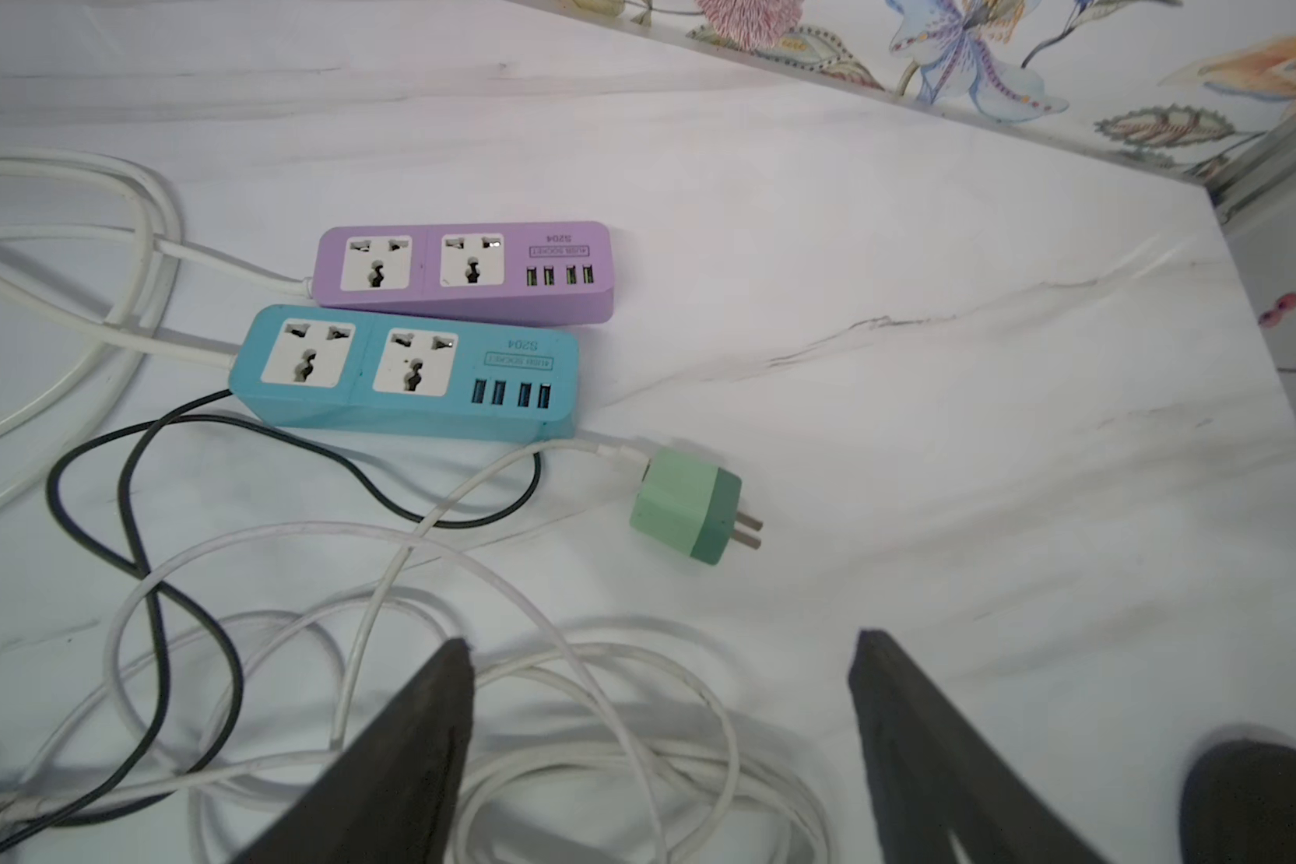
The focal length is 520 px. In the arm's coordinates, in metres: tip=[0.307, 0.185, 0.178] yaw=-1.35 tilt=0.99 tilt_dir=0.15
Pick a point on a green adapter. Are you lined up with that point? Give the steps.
Green adapter: at (686, 511)
Going straight down, the gripper lands at: (619, 690)
Error right in the image ≈ 0.028 m
Error up in the image ≈ 0.069 m
Image right, in the arm's axes = (cos(yaw), sin(yaw)) = (cos(-1.35), sin(-1.35)) = (0.219, -0.976)
Image up, in the arm's axes = (-sin(yaw), cos(yaw)) = (0.976, 0.219)
Move = error right × image right + error up × image up = 0.028 × (0.219, -0.976) + 0.069 × (0.976, 0.219) = (0.073, -0.012) m
New position = tip + move = (0.307, 0.185) + (0.073, -0.012) = (0.380, 0.173) m
Length of the move = √(0.073² + (-0.012)²) = 0.074 m
Lined up (within 0.02 m)? 0.074 ≥ 0.02, so no
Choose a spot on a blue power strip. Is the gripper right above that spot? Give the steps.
Blue power strip: at (328, 369)
Going straight down, the gripper lands at: (619, 690)
Error right in the image ≈ -0.147 m
Error up in the image ≈ 0.123 m
Image right, in the arm's axes = (cos(yaw), sin(yaw)) = (cos(-1.35), sin(-1.35)) = (0.219, -0.976)
Image up, in the arm's axes = (-sin(yaw), cos(yaw)) = (0.976, 0.219)
Move = error right × image right + error up × image up = -0.147 × (0.219, -0.976) + 0.123 × (0.976, 0.219) = (0.088, 0.170) m
New position = tip + move = (0.307, 0.185) + (0.088, 0.170) = (0.395, 0.355) m
Length of the move = √(0.088² + 0.170²) = 0.191 m
Lined up (within 0.02 m)? 0.191 ≥ 0.02, so no
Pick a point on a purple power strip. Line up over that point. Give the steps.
Purple power strip: at (495, 272)
Going straight down, the gripper lands at: (619, 690)
Error right in the image ≈ -0.078 m
Error up in the image ≈ 0.186 m
Image right, in the arm's axes = (cos(yaw), sin(yaw)) = (cos(-1.35), sin(-1.35)) = (0.219, -0.976)
Image up, in the arm's axes = (-sin(yaw), cos(yaw)) = (0.976, 0.219)
Move = error right × image right + error up × image up = -0.078 × (0.219, -0.976) + 0.186 × (0.976, 0.219) = (0.164, 0.117) m
New position = tip + move = (0.307, 0.185) + (0.164, 0.117) = (0.471, 0.302) m
Length of the move = √(0.164² + 0.117²) = 0.201 m
Already lined up (within 0.02 m)? 0.201 ≥ 0.02, so no
